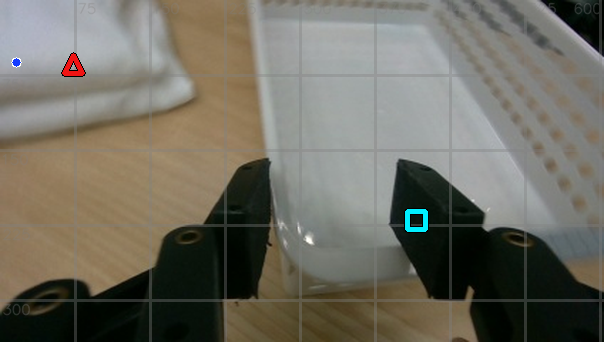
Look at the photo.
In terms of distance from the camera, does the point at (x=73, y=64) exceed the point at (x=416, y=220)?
yes
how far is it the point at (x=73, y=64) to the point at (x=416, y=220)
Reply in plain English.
The direct distance between the point at (x=73, y=64) and the point at (x=416, y=220) works out to 215 mm.
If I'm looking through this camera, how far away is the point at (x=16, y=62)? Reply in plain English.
The point at (x=16, y=62) is at a depth of 178 mm.
